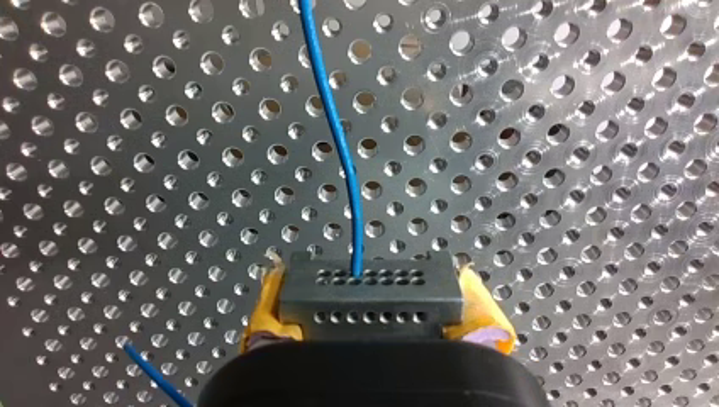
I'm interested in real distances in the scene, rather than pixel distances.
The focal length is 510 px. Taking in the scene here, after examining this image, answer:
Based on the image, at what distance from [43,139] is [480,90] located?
0.621 ft

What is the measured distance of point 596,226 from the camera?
23.6 cm

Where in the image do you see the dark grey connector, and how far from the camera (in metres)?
[367,285], 0.117 metres

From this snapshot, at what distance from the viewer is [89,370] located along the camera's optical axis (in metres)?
0.285

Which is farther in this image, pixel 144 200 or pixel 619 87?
pixel 144 200

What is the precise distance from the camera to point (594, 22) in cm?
19.6

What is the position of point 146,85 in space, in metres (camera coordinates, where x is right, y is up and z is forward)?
(-0.089, 0.055, 0.212)

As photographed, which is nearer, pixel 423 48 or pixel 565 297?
pixel 423 48

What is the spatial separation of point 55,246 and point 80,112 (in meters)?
0.074

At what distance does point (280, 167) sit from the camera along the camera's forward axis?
227 mm

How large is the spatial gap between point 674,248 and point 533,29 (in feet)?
0.415

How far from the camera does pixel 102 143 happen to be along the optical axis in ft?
0.735

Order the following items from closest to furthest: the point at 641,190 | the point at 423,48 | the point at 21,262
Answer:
the point at 423,48
the point at 641,190
the point at 21,262

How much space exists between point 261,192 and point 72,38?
0.317ft

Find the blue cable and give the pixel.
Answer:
(338, 134)

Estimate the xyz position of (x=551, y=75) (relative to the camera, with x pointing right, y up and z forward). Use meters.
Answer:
(0.076, 0.057, 0.205)

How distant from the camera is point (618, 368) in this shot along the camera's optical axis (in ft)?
0.899

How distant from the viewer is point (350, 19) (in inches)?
7.80

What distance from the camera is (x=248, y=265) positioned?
9.88 inches
